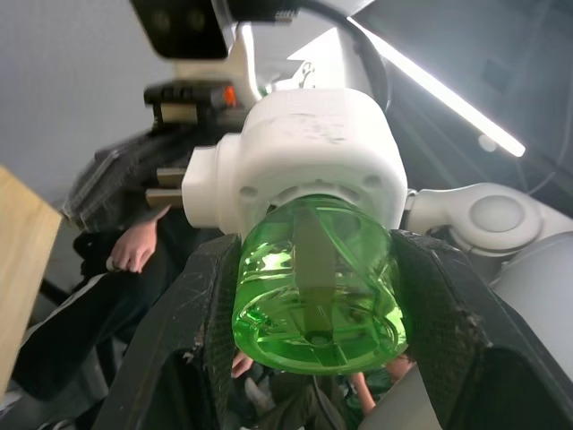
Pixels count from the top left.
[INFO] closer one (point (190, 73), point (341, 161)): point (341, 161)
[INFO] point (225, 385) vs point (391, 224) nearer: point (225, 385)
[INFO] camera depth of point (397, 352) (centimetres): 8.8
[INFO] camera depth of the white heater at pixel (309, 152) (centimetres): 9.4
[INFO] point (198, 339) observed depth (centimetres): 6.0
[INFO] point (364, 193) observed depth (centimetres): 10.0
